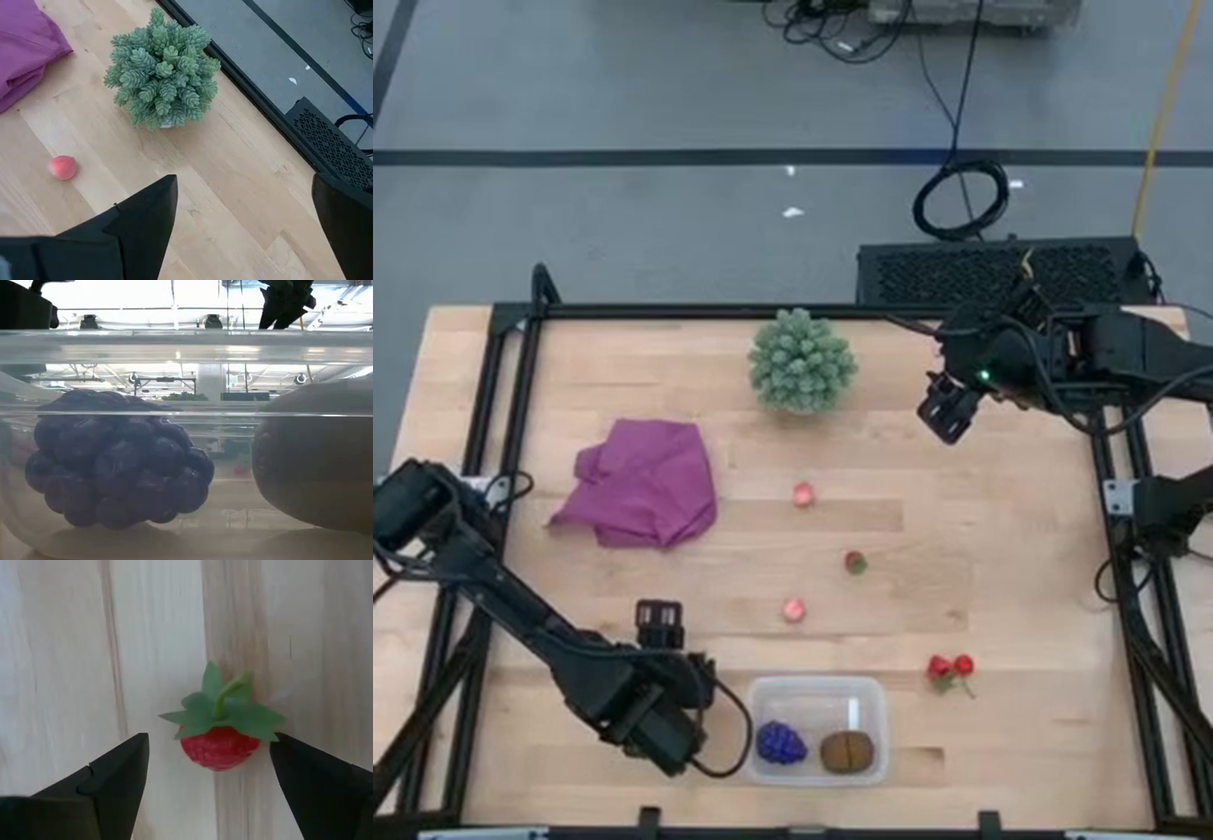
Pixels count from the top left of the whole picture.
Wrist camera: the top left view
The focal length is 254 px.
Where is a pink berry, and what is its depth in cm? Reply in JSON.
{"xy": [62, 168], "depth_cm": 33.3}
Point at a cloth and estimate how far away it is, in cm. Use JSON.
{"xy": [9, 47], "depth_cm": 36.8}
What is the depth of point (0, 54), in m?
0.363
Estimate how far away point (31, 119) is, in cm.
37.2
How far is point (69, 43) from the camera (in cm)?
43.2
